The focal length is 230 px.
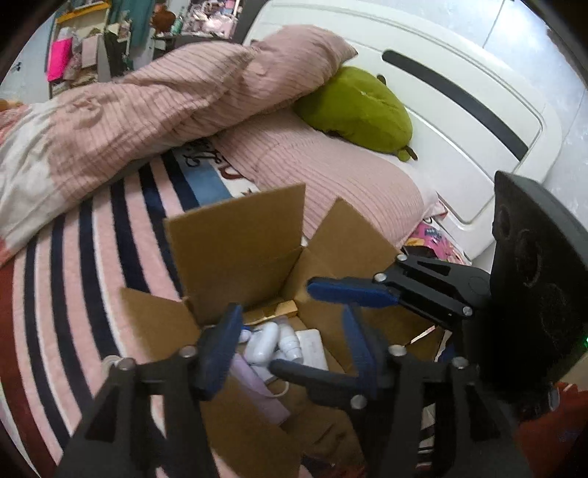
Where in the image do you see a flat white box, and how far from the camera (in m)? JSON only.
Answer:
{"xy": [312, 349], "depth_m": 0.251}

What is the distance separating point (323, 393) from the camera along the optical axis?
0.091m

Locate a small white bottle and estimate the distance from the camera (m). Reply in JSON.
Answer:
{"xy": [290, 342], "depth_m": 0.237}

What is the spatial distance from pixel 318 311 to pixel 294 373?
165 millimetres

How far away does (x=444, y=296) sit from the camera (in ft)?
0.371

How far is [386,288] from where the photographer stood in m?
0.130

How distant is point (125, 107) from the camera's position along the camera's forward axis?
9.68 inches

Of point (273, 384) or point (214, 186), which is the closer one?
point (273, 384)

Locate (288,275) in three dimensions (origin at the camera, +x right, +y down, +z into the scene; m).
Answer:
(-0.005, 0.032, 0.273)

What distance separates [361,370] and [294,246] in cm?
15.8

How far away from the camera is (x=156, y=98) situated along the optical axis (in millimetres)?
271

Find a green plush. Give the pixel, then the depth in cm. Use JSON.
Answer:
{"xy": [360, 110], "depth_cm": 44.9}

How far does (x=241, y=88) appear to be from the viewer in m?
0.359

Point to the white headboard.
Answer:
[459, 92]

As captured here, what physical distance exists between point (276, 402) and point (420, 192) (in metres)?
0.500

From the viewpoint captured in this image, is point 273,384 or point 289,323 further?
point 289,323

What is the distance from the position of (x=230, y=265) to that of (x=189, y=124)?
1.160 feet

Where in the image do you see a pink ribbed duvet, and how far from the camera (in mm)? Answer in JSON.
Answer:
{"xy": [147, 110], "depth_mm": 267}

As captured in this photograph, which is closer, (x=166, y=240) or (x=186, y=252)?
(x=186, y=252)

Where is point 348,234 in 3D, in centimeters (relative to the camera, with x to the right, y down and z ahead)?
(5.0, -1.3, 20.0)

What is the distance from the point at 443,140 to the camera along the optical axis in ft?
1.540

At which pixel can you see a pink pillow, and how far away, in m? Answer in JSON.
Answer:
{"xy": [331, 173], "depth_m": 0.396}

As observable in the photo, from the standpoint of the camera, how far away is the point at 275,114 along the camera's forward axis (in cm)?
50.8
